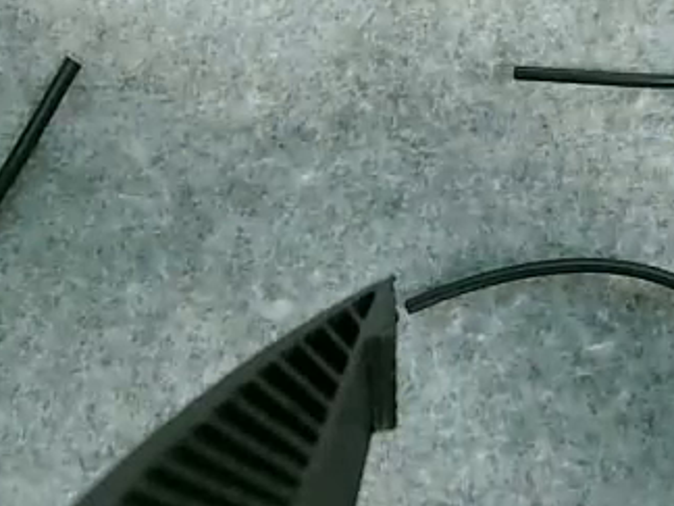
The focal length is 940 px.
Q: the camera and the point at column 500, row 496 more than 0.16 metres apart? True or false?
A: True
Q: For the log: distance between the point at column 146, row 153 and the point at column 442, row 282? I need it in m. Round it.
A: 0.08
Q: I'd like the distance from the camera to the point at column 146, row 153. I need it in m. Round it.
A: 0.24
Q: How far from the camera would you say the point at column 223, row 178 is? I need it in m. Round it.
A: 0.24
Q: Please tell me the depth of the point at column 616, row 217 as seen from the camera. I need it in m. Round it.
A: 0.22
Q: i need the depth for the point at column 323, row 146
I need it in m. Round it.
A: 0.23
